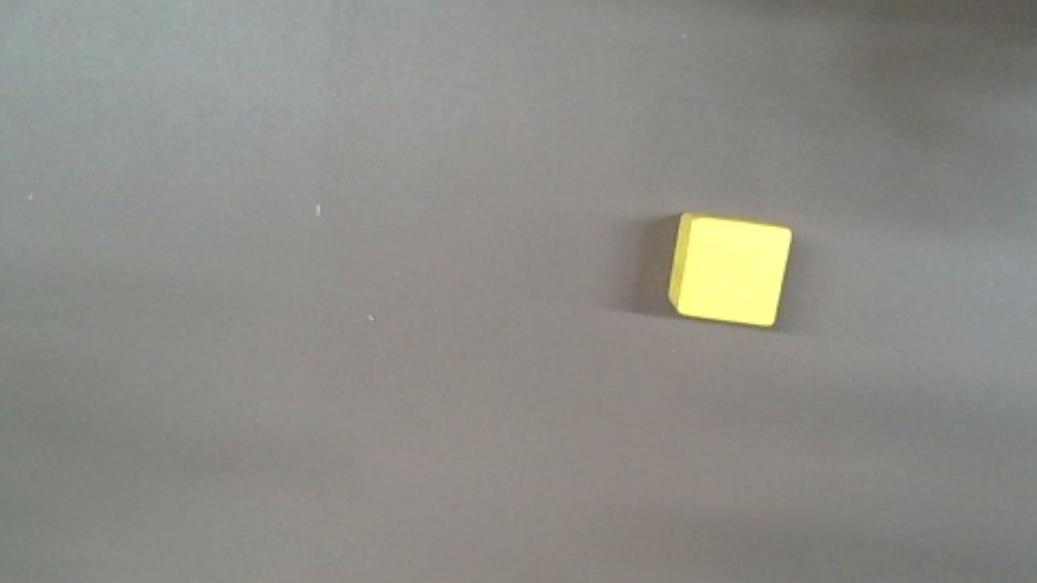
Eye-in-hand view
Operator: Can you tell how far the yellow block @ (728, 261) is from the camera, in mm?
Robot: approximately 411 mm
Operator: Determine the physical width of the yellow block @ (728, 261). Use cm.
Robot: approximately 5.3 cm
